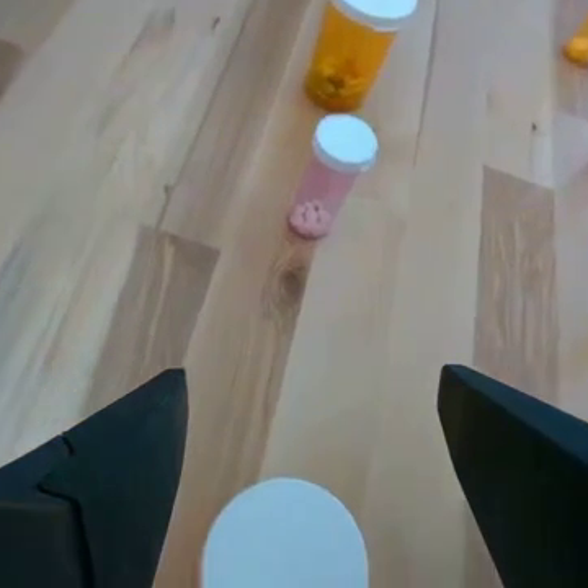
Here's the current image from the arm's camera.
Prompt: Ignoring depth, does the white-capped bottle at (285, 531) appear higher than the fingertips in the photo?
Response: no

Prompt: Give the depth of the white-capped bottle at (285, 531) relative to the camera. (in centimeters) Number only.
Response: 14.4

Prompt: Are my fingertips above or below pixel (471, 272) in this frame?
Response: below

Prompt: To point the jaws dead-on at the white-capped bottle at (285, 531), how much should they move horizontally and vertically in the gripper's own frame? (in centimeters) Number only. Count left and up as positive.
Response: (0.5, -5.3)

